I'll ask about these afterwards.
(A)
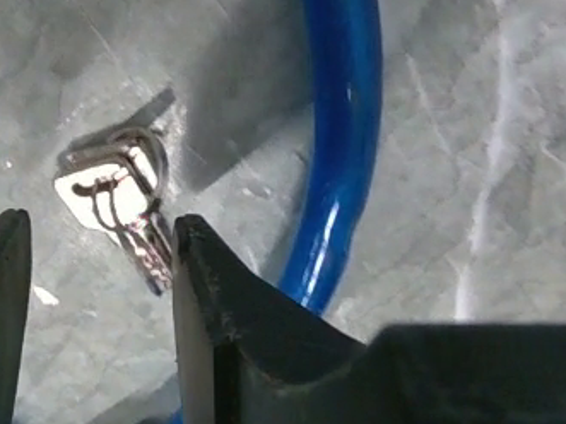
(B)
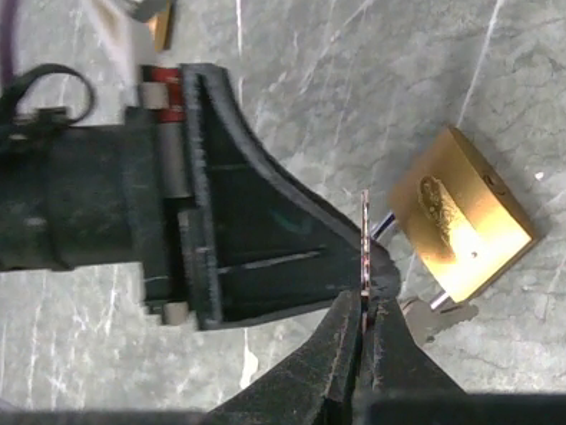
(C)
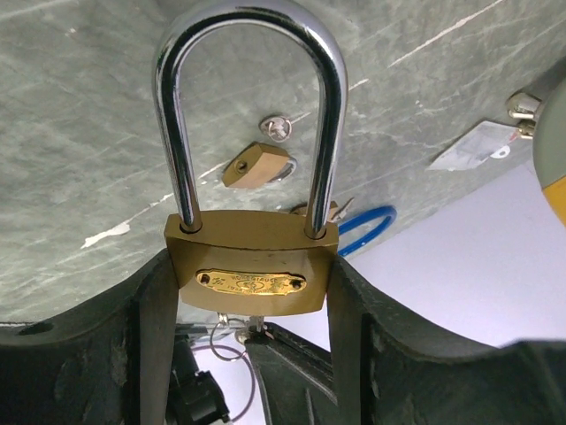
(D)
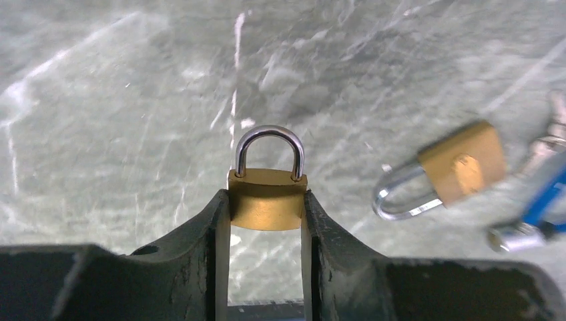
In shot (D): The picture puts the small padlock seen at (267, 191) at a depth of 13.3cm.
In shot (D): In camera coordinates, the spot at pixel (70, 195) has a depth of 20.2cm.
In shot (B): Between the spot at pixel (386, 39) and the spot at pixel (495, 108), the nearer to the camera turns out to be the spot at pixel (495, 108).
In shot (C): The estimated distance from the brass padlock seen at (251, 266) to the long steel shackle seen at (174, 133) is 5.0cm.
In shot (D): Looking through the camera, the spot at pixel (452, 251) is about 32.4cm away.
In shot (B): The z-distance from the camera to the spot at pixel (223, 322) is 24.7cm.
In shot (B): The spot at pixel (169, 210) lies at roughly 24.1cm from the camera.
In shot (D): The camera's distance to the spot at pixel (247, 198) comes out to 13.5cm.
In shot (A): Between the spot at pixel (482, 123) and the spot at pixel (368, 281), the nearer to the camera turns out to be the spot at pixel (482, 123).
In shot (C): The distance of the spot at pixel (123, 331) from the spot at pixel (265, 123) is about 16.6cm.
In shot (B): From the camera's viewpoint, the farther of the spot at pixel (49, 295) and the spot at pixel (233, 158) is the spot at pixel (49, 295).
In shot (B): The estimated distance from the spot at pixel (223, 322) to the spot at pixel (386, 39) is 17.1cm.
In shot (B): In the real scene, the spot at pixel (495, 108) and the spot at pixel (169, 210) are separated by 14.9cm, point to point.
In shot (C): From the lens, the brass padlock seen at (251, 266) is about 12.4cm away.
